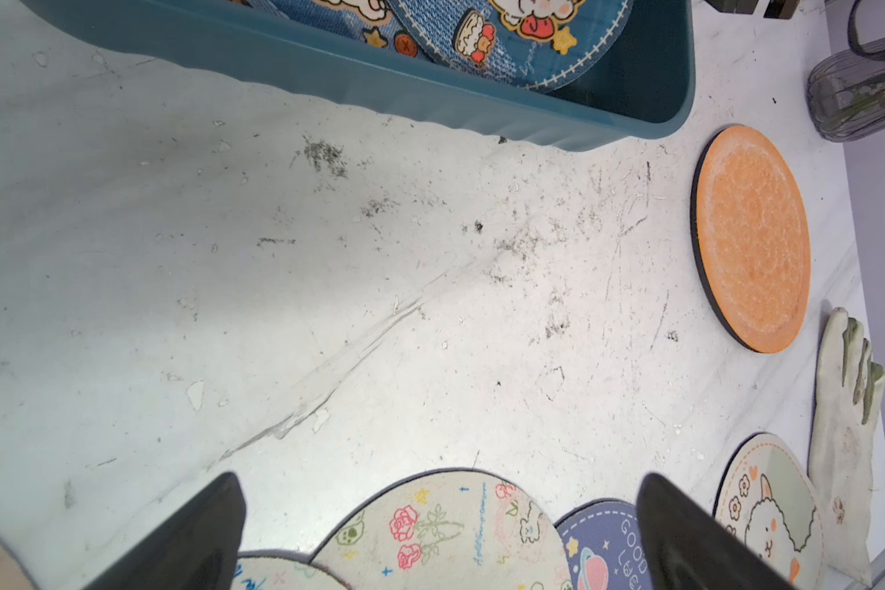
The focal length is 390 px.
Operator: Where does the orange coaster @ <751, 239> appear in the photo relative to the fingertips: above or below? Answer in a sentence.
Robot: The orange coaster @ <751, 239> appears above the fingertips in the photo.
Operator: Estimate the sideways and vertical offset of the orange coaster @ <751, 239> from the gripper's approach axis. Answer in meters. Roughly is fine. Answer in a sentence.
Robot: The alignment correction needed for the orange coaster @ <751, 239> in the end effector's frame is 0.30 meters right and 0.06 meters down.
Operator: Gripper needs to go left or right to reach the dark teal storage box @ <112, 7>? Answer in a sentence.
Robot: With respect to the fingers, the dark teal storage box @ <112, 7> is located on the left.
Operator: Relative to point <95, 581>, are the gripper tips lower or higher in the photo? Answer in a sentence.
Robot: In the photo, the gripper tips appear higher than point <95, 581>.
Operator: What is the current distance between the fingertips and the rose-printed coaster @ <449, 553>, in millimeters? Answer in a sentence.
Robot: The gap from the gripper tips to the rose-printed coaster @ <449, 553> is around 149 millimeters.
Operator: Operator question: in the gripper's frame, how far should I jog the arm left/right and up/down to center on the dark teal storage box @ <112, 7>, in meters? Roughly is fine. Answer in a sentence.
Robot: The sideways and vertical offset from the gripper's axis to the dark teal storage box @ <112, 7> is 0.10 meters left and 0.10 meters up.
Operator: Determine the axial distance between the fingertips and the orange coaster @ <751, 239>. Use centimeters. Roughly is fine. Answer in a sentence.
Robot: For the fingertips to be even with the orange coaster @ <751, 239>, the arm must advance 30 centimeters.
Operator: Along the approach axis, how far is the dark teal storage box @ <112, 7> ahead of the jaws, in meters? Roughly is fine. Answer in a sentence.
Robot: The along-axis distance from the fingertips to the dark teal storage box @ <112, 7> works out to 0.08 meters.
